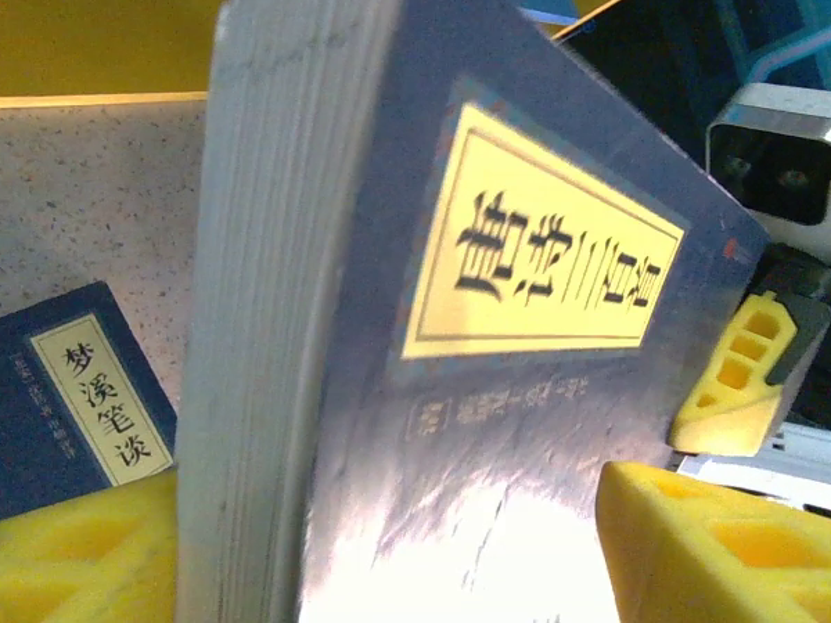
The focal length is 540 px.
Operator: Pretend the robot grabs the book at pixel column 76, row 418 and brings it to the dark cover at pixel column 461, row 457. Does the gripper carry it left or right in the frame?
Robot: Right.
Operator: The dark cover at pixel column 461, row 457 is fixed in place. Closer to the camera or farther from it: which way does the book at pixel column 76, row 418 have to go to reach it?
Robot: Closer.
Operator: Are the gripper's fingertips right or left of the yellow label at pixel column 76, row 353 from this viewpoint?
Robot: Right.
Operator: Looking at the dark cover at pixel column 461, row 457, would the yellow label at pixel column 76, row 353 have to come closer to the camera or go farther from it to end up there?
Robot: Closer.
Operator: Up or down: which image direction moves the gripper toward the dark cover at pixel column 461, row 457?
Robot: Up.
